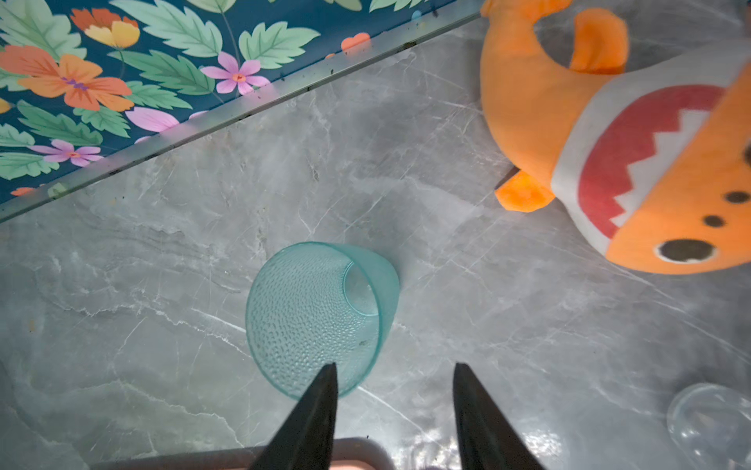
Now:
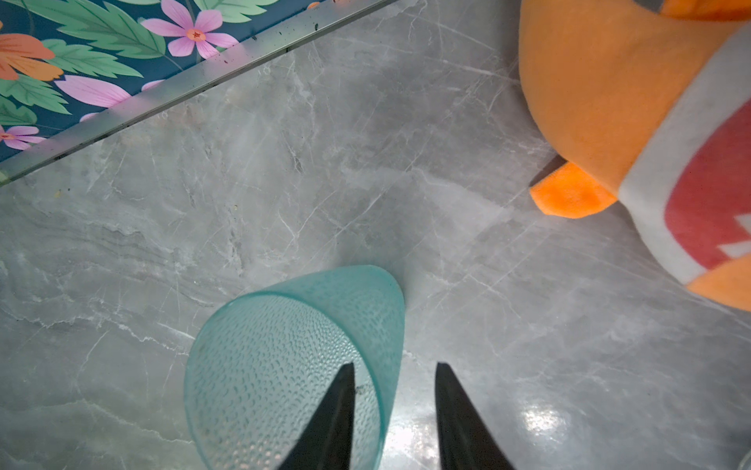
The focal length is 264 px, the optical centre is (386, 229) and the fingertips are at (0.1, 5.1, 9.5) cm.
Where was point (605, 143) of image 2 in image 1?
[538, 153]
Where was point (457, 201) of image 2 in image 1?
[440, 202]
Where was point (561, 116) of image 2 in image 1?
[510, 136]
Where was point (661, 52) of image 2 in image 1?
[565, 93]
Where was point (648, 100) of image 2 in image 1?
[559, 123]
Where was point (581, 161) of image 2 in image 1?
[527, 168]
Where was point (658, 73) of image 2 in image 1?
[564, 106]
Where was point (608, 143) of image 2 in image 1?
[539, 153]
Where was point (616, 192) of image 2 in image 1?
[551, 189]
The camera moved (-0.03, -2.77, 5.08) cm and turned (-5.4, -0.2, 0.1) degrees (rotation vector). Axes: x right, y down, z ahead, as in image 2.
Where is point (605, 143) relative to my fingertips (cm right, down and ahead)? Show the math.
Same point in image 1: (538, 153)
Lens distortion: small
Without the rotation = (538, 153) rotated by (5.4, 0.2, -0.1) degrees = (544, 125)
Parallax in x = 544 − 605 = -61 px
Pixels from centre = 544 − 386 = 158 px
Depth = (focal length × move right − pixels from centre × move ahead) / parallax = (264 × (-0.03) − 158 × 5.08) / (-61) = (-7.92 − 802.64) / (-61) = -810.56 / (-61) = 13.3 cm
Right of the camera ≈ 11.0 cm
Down from the camera ≈ -4.0 cm
Offset = (right, down, depth) − fingertips = (11.0, -4.0, 13.3) − (0.1, 5.1, 9.5) = (10.9, -9.1, 3.8) cm
Between the fingers? no
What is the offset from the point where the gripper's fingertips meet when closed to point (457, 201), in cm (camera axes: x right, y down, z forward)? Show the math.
Same point in image 1: (440, 202)
Lens distortion: small
Without the rotation = (440, 202) rotated by (5.4, 0.2, -0.1) degrees = (442, 176)
Parallax in y = 176 − 201 = -25 px
Pixels from centre = 176 − 229 = -53 px
Depth = (focal length × move down − pixels from centre × move ahead) / parallax = (264 × (-2.77) − (-53) × 5.08) / (-25) = (-731.28 − (-269.24)) / (-25) = -462.04 / (-25) = 18.5 cm
Right of the camera ≈ 4.9 cm
Down from the camera ≈ -1.8 cm
Offset = (right, down, depth) − fingertips = (4.9, -1.8, 18.5) − (0.1, 5.1, 9.5) = (4.8, -6.9, 9.0) cm
Between the fingers? no
